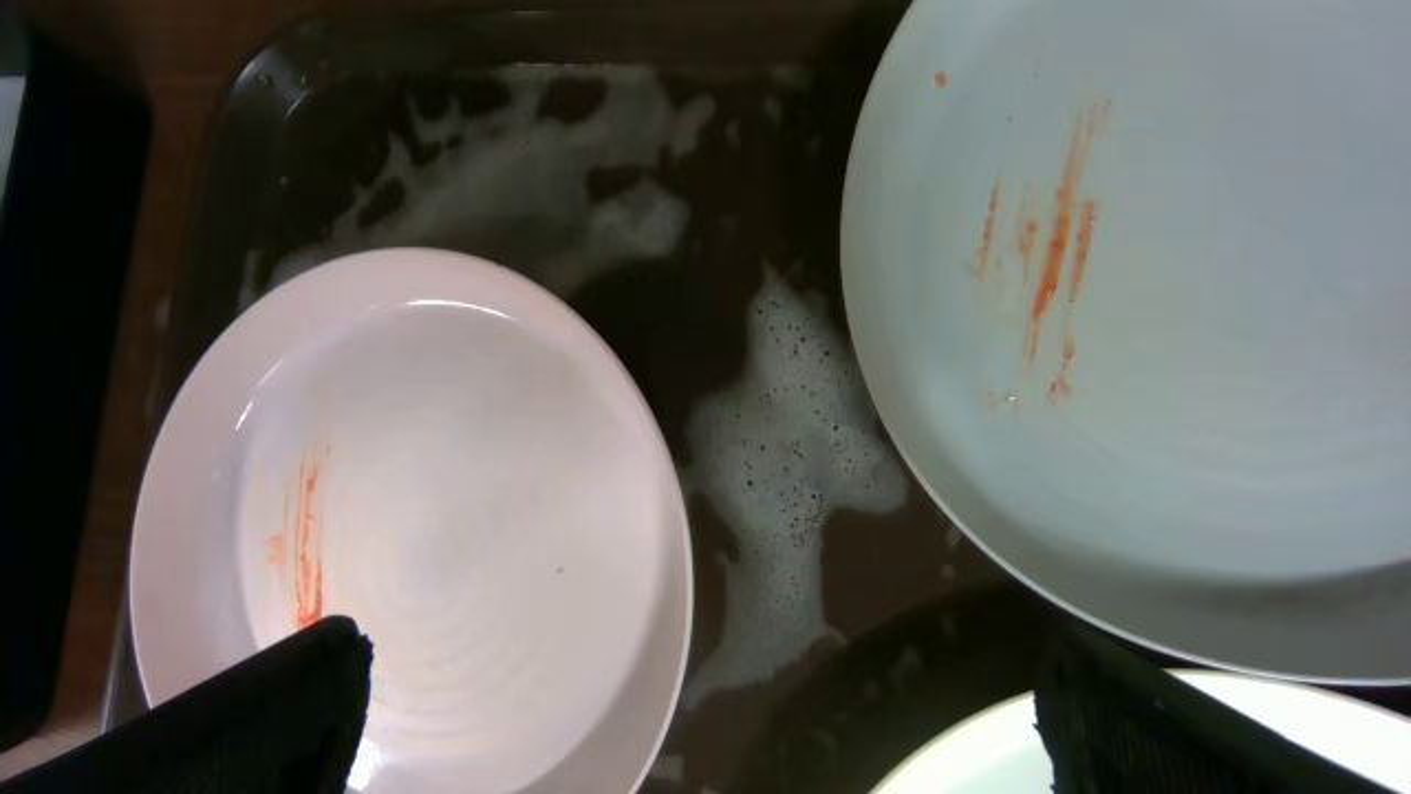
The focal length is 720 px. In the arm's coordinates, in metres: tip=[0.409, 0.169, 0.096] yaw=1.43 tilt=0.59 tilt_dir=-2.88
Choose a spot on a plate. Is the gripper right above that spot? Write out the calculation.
Plate: at (408, 481)
Where the gripper would land: (797, 565)
Gap right in the image ≈ -0.121 m
Gap up in the image ≈ 0.021 m
Image right, in the arm's axes = (cos(yaw), sin(yaw)) = (cos(1.43), sin(1.43)) = (0.140, 0.990)
Image up, in the arm's axes = (-sin(yaw), cos(yaw)) = (-0.990, 0.140)
Move = gap right × image right + gap up × image up = -0.121 × (0.140, 0.990) + 0.021 × (-0.990, 0.140) = (-0.038, -0.117) m
Target = tip + move = (0.409, 0.169) + (-0.038, -0.117) = (0.371, 0.052) m
Distance to move = √((-0.038)² + (-0.117)²) = 0.123 m
Lined up (within 0.02 m)? 0.123 ≥ 0.02, so no
